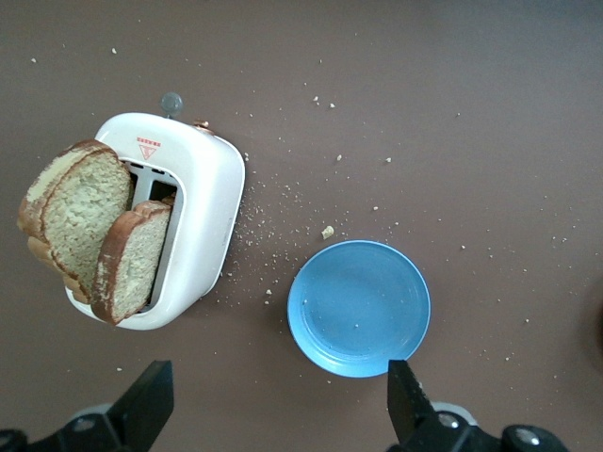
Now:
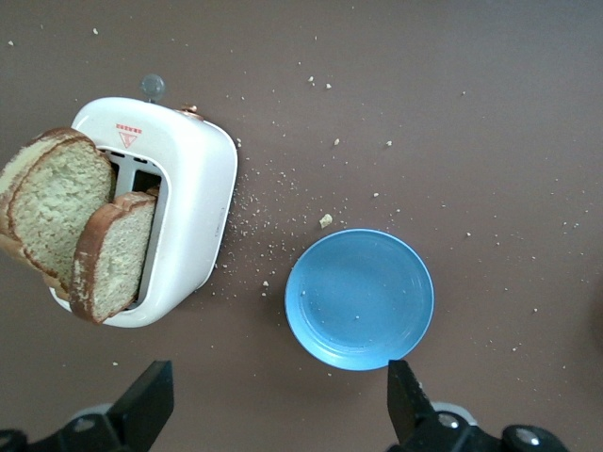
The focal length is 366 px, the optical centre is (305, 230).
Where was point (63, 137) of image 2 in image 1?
[91, 149]
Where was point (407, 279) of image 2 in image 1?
[405, 289]
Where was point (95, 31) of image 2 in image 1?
[114, 51]
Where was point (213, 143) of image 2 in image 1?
[224, 157]
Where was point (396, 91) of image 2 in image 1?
[395, 112]
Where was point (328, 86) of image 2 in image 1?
[332, 105]
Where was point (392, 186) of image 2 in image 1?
[391, 201]
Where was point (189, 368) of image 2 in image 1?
[192, 374]
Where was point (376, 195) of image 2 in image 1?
[376, 208]
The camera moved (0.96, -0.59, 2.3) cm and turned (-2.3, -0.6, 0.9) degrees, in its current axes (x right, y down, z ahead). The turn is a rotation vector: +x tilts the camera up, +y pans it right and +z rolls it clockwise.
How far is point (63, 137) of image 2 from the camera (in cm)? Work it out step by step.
Match in image 1: (91, 149)
Lens distortion: small
Without the rotation = (91, 149) rotated by (2.3, 0.6, -0.9) degrees = (93, 137)
Disparity in x = 93 - 63 = 30 px
Pixels from centre = 93 - 305 = -212 px
Depth = (focal length × move right - pixels from centre × move ahead) / disparity = (366 × 0.96 - (-212) × 2.3) / 30 = (351.36 - (-487.6)) / 30 = 838.96 / 30 = 28.0 cm
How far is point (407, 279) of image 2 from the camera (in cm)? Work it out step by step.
Match in image 1: (405, 289)
Lens distortion: small
Without the rotation = (405, 289) rotated by (2.3, 0.6, -0.9) degrees = (409, 273)
Disparity in y = 273 - 279 = -6 px, too small to triangulate
Depth ≈ 49.0 cm
